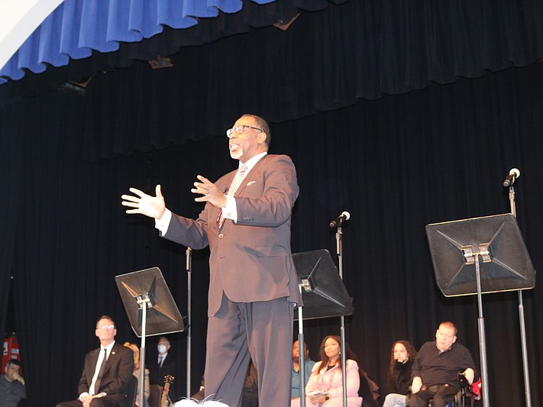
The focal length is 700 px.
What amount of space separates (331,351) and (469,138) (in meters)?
2.54

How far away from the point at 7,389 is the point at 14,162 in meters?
2.73

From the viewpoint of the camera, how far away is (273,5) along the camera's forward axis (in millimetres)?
4863

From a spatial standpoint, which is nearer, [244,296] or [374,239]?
[244,296]

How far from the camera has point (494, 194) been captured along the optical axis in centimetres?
676

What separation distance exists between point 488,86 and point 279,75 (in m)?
2.16

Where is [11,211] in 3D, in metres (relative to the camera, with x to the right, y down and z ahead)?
(-2.53, 0.08, 6.76)

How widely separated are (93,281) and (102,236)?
0.57 metres

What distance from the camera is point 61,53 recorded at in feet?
13.7

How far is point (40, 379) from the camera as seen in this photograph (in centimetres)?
786

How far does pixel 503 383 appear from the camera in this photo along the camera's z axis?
642 centimetres

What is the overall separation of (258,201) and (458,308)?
14.4ft

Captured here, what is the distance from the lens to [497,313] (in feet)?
21.5

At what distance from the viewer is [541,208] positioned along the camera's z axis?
6476 mm

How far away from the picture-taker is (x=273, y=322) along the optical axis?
3.01 meters

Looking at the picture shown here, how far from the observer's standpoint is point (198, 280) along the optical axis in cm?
852

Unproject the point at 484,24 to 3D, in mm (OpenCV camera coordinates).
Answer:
(1656, -1395, 5411)

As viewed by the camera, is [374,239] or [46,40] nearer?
[46,40]

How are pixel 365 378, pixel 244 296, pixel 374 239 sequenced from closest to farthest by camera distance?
pixel 244 296
pixel 365 378
pixel 374 239

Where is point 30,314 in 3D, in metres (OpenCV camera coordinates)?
(-2.70, 1.25, 7.76)

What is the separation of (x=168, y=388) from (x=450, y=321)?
3.22 meters

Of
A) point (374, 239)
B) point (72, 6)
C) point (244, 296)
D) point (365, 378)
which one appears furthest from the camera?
point (374, 239)

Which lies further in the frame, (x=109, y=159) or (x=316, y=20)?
(x=109, y=159)
